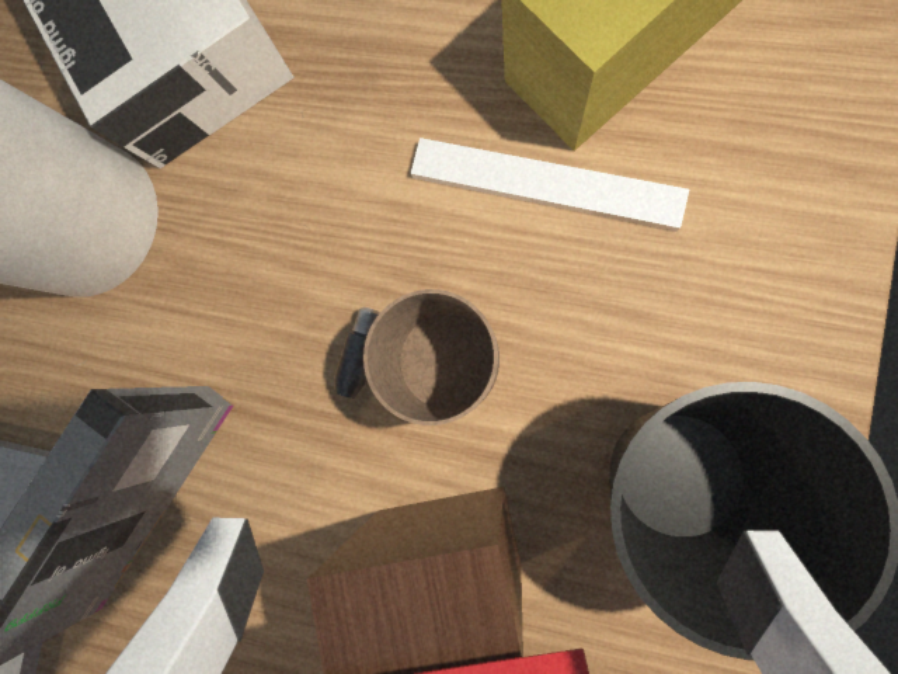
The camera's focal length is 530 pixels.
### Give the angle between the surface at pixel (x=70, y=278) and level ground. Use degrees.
90

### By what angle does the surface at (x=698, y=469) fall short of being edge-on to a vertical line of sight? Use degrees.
90

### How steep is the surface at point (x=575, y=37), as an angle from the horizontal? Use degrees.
0

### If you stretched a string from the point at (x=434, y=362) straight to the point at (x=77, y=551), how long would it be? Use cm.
17

